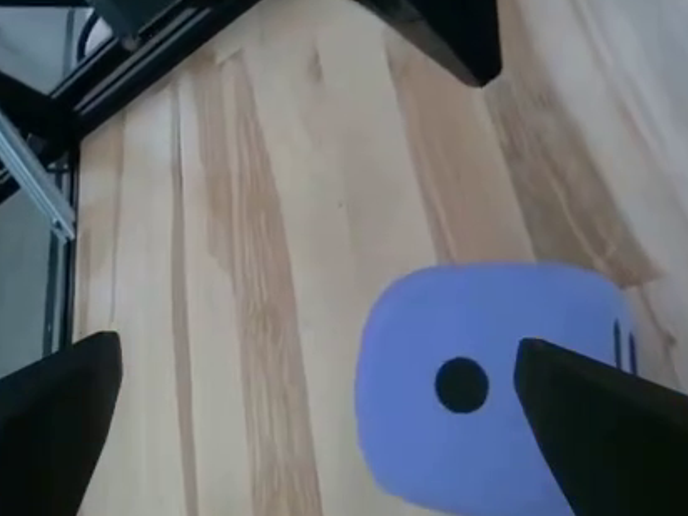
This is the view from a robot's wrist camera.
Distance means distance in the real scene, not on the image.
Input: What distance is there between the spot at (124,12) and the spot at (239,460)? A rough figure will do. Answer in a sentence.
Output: Going straight from the spot at (124,12) to the spot at (239,460) covers 255 mm.
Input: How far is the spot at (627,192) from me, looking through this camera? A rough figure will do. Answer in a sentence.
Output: From the viewpoint of this photo, the spot at (627,192) is 240 mm away.
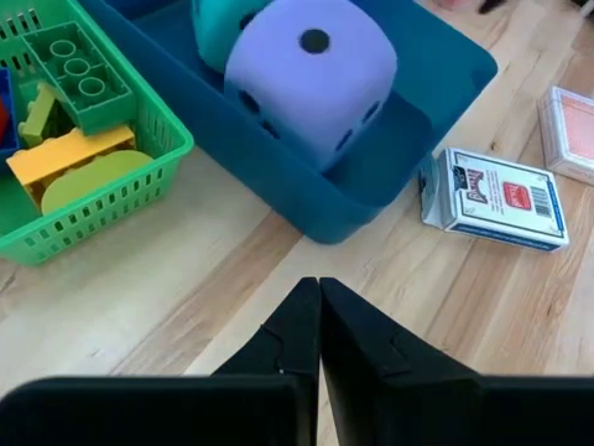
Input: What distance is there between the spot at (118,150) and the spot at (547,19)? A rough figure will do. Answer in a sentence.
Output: Going straight from the spot at (118,150) to the spot at (547,19) covers 511 mm.
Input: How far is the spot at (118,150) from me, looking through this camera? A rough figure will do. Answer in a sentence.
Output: From the viewpoint of this photo, the spot at (118,150) is 230 mm away.
